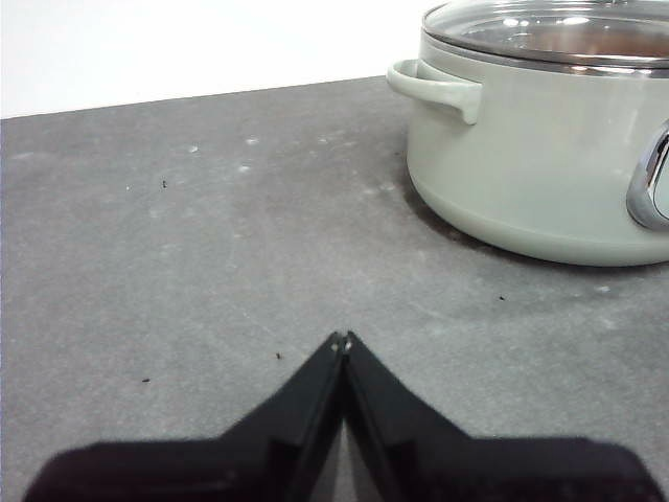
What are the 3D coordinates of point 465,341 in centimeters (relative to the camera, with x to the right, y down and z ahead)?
(7.2, 5.3, 27.8)

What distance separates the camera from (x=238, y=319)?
11.81 inches

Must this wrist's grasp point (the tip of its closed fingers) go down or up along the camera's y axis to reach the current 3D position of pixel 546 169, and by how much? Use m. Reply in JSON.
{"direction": "up", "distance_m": 0.076}

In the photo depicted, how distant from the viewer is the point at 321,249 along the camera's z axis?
14.16 inches

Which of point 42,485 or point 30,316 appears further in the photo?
point 30,316

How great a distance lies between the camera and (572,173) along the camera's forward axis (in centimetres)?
27.7

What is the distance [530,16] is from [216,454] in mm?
455

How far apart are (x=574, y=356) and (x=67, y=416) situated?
0.272m

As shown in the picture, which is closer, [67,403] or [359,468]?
[359,468]

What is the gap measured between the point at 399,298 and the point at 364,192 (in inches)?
5.88

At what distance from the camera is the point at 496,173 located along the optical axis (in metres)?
0.304

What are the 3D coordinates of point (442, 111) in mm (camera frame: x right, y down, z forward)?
(66, -93, 314)

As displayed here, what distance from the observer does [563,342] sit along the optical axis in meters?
0.273

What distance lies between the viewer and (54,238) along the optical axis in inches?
15.08

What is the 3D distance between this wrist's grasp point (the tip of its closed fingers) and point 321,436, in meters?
0.043

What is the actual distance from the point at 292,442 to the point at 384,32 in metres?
0.758

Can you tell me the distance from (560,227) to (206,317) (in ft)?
0.758

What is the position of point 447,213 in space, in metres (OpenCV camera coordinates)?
(0.080, -0.028, 0.357)

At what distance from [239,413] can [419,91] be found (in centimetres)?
21.4

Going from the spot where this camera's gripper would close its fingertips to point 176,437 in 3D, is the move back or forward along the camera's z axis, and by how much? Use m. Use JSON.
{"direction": "forward", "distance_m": 0.100}

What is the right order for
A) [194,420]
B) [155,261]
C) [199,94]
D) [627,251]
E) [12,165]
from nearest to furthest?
1. [194,420]
2. [627,251]
3. [155,261]
4. [12,165]
5. [199,94]

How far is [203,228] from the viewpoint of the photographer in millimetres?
390

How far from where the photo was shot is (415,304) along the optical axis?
1.001 feet

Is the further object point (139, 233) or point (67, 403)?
point (139, 233)

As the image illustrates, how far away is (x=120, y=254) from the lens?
362 millimetres

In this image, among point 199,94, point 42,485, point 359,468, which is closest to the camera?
point 42,485

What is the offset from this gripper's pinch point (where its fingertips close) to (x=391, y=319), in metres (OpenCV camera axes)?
(0.031, 0.015, 0.162)
